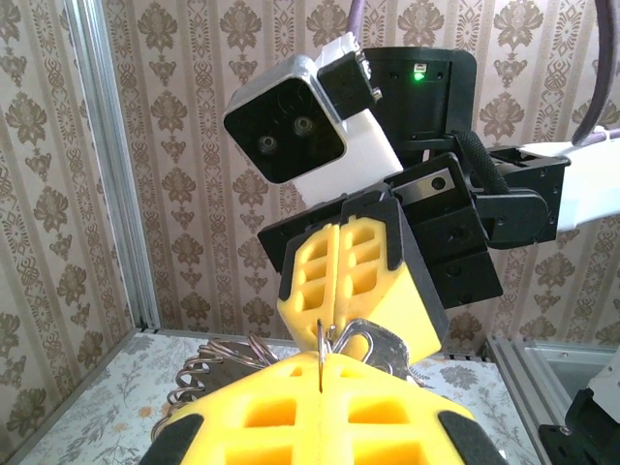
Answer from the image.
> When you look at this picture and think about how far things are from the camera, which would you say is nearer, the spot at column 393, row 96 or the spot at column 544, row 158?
the spot at column 393, row 96
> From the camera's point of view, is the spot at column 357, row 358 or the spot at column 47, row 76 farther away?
the spot at column 47, row 76
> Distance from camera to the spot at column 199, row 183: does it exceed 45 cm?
yes
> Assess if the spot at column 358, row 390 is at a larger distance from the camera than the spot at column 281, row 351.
no
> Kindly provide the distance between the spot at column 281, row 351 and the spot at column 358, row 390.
68.1 cm
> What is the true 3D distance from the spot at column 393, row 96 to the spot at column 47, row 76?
58.9 cm
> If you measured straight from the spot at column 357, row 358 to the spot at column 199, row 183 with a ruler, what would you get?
65.7 cm
